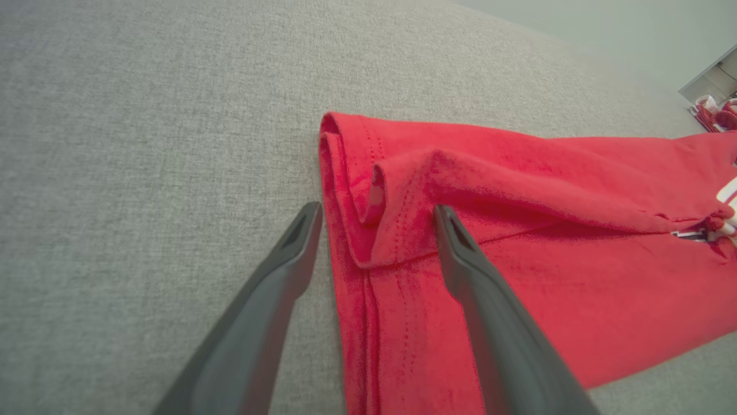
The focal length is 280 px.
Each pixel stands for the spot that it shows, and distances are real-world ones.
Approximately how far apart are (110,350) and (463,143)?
0.17 meters

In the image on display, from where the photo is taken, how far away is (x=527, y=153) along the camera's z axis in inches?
6.40

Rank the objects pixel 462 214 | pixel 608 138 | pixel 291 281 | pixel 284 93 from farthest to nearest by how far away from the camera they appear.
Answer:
pixel 608 138 > pixel 284 93 > pixel 462 214 > pixel 291 281

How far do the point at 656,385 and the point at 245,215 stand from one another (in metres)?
0.23

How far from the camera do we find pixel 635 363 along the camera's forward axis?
0.14 metres

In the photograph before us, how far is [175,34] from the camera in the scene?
154 millimetres

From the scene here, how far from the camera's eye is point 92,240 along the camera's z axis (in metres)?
0.09

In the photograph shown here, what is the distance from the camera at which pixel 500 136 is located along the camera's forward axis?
16.3 cm

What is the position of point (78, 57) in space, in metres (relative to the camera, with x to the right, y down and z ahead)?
(-0.143, -0.069, 0.129)

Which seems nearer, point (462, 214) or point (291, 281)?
point (291, 281)

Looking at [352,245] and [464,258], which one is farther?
[352,245]

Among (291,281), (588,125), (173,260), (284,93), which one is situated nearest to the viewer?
(291,281)

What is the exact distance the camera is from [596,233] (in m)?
0.16

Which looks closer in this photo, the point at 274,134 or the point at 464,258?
the point at 464,258

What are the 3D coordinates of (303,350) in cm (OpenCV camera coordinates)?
(-2.3, 5.4, 9.8)

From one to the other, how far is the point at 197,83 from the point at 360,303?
133 mm

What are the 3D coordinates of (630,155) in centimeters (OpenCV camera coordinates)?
(20.1, -3.3, 20.8)

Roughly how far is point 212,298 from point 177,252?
22 mm

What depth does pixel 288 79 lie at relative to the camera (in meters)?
0.16

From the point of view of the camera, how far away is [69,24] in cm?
13.9

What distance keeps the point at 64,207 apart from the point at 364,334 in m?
0.12

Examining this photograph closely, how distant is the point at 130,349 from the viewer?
84 millimetres

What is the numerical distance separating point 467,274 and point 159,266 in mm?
102
